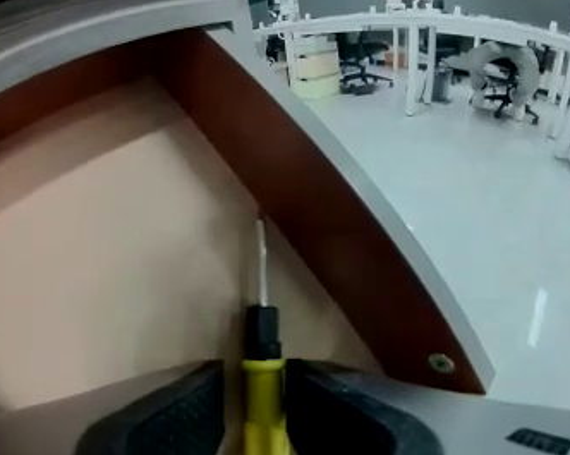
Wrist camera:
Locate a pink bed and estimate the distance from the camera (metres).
Not in frame.

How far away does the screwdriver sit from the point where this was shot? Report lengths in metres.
Approx. 0.08 m.

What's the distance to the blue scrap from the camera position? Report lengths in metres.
Can't see any blue scrap.

